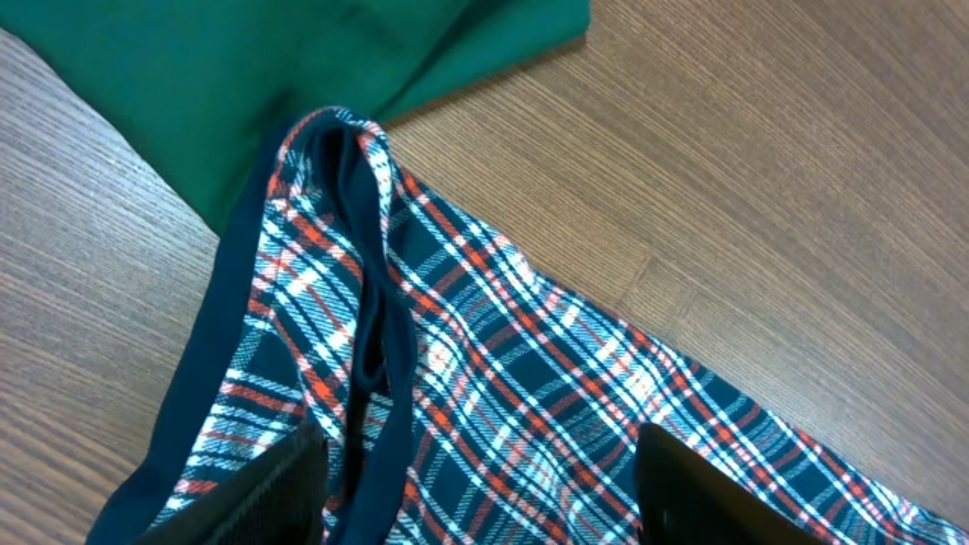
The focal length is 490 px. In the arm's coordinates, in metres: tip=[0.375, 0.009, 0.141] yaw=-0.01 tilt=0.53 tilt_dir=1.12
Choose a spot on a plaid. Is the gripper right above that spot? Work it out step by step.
Plaid: at (542, 380)
Where the gripper would land: (416, 357)
Gap right in the image ≈ 0.071 m
Gap up in the image ≈ -0.019 m
Image right, in the arm's axes = (cos(yaw), sin(yaw)) = (cos(-0.01), sin(-0.01)) = (1.000, -0.010)
Image up, in the arm's axes = (-sin(yaw), cos(yaw)) = (0.010, 1.000)
Move = gap right × image right + gap up × image up = 0.071 × (1.000, -0.010) + (-0.019) × (0.010, 1.000) = (0.071, -0.020) m
New position = tip + move = (0.375, 0.009) + (0.071, -0.020) = (0.446, -0.011) m
Length of the move = √(0.071² + (-0.020)²) = 0.074 m
Lined up (within 0.02 m)? 0.074 ≥ 0.02, so no
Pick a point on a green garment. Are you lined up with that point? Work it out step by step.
Green garment: at (197, 70)
Where the gripper would land: (416, 357)
Gap right in the image ≈ -0.083 m
Gap up in the image ≈ 0.110 m
Image right, in the arm's axes = (cos(yaw), sin(yaw)) = (cos(-0.01), sin(-0.01)) = (1.000, -0.010)
Image up, in the arm's axes = (-sin(yaw), cos(yaw)) = (0.010, 1.000)
Move = gap right × image right + gap up × image up = -0.083 × (1.000, -0.010) + 0.110 × (0.010, 1.000) = (-0.082, 0.111) m
New position = tip + move = (0.375, 0.009) + (-0.082, 0.111) = (0.293, 0.120) m
Length of the move = √((-0.082)² + 0.111²) = 0.138 m
Lined up (within 0.02 m)? 0.138 ≥ 0.02, so no
